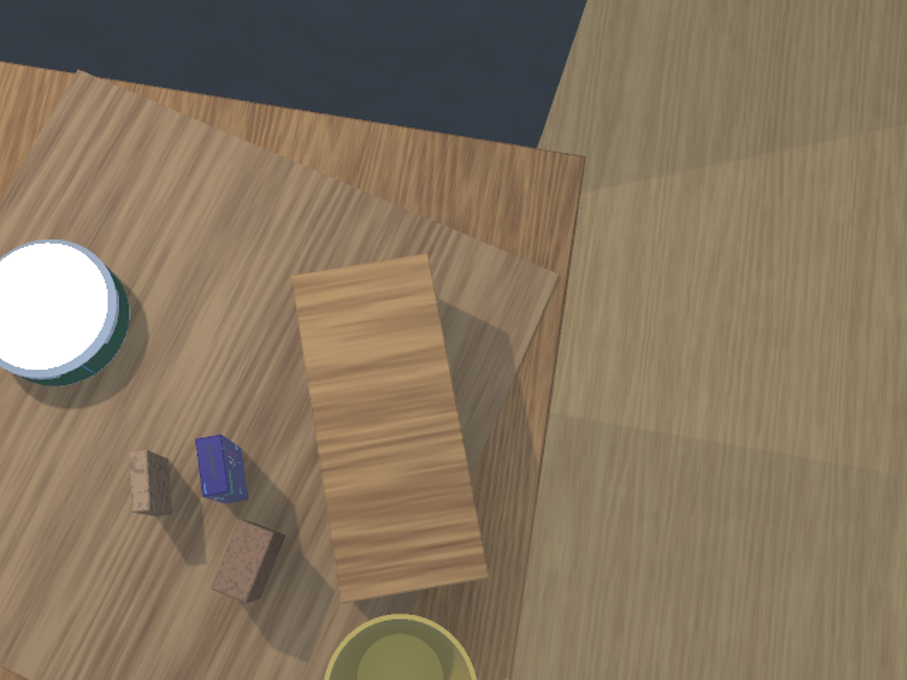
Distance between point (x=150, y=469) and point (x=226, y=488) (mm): 52
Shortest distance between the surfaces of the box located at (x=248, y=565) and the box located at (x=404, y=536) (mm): 31
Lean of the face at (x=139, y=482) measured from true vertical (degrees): 90
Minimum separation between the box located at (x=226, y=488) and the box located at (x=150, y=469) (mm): 30
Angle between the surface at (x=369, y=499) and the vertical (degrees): 90
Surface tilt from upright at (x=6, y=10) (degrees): 0
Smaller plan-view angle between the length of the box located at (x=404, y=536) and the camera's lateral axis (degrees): 79
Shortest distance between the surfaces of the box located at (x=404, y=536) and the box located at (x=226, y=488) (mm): 50
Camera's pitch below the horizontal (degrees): 76
